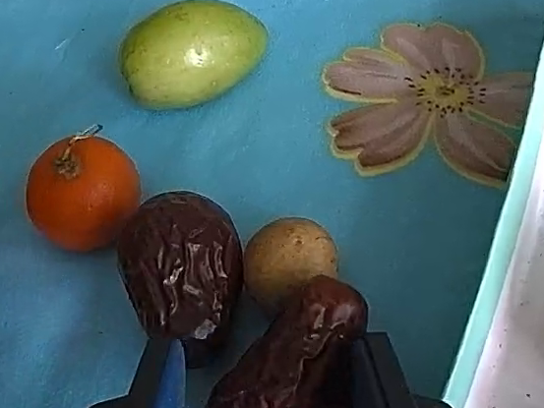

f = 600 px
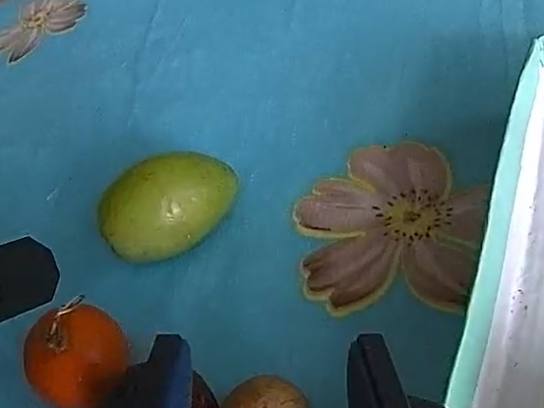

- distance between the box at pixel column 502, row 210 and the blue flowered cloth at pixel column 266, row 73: 5.8 in
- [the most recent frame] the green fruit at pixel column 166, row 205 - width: 2.0 in
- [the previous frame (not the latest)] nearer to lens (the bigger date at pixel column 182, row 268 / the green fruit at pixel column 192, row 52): the bigger date
